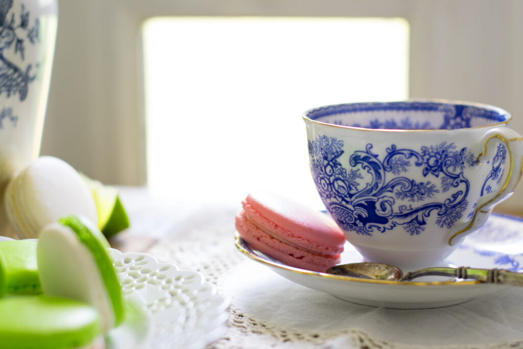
Q1. Estimate the physical length of the pink macaron shell @ [282, 248] from the picture. Use cm. Tell me briefly.
A1. Around 4.3 centimetres, longest side.

Q2. Estimate the physical length of the green macaron @ [80, 266] from the picture. Use cm. Tell me briefly.
A2. Around 4.1 centimetres, longest side.

Q3. Estimate the physical length of the macaron shell @ [99, 257] from the picture. Use cm. Tell me briefly.
A3. Around 3.9 centimetres, longest side.

Q4. Estimate the physical length of the pink macaron @ [290, 231] from the picture. Use cm. Tell me briefly.
A4. Around 4.6 centimetres, longest side.

Q5. Let me check the distance from the white macaron @ [47, 196] to the pink macaron @ [290, 231]. Use cm. Answer in a sentence.
A5. I get 12.3 centimetres.

Q6. Distance of the spoon bowl @ [368, 271] relative to the green macaron @ [80, 266]? Use cm. Tell me briefly.
A6. Around 12.7 centimetres, point to point.

